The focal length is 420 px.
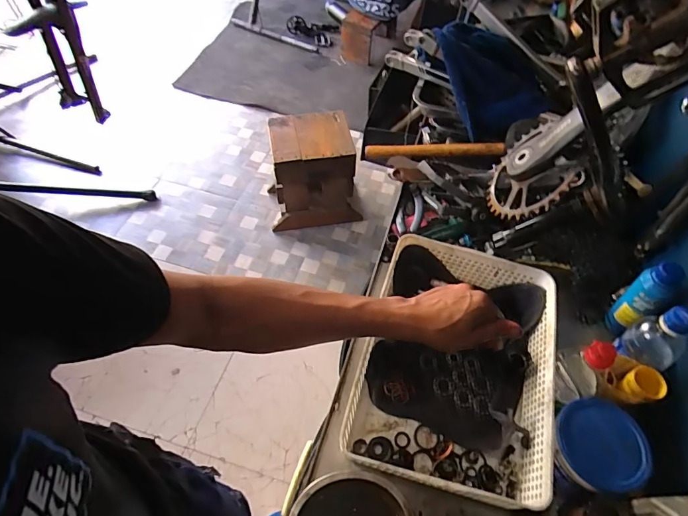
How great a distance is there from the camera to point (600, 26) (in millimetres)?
319

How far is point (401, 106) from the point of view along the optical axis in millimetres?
1266

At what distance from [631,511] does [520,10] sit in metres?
1.318

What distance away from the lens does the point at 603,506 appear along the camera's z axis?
452 millimetres

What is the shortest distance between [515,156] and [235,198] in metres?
1.620

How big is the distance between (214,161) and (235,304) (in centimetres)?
170.8

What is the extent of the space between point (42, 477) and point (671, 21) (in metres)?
0.510

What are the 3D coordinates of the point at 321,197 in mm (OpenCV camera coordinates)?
(-91, -247, 1715)

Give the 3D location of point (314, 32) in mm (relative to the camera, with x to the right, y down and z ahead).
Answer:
(-179, -1359, 2544)

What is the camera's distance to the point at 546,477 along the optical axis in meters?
0.483

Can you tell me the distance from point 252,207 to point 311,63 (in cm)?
108.2

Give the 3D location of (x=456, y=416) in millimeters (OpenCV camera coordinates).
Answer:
(155, 219, 579)

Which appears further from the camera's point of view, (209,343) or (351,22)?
(351,22)

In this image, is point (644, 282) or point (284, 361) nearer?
point (644, 282)

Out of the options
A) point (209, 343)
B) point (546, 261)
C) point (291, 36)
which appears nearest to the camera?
point (209, 343)

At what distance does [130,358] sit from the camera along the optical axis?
149.0cm

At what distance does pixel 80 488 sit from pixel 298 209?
1520 mm

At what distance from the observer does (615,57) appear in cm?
32.9

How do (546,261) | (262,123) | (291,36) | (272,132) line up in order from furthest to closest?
(291,36) > (262,123) > (272,132) > (546,261)

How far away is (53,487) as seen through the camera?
0.243 meters

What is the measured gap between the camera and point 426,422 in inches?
22.62

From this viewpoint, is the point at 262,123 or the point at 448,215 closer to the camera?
the point at 448,215

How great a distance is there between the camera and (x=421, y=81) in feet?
2.916
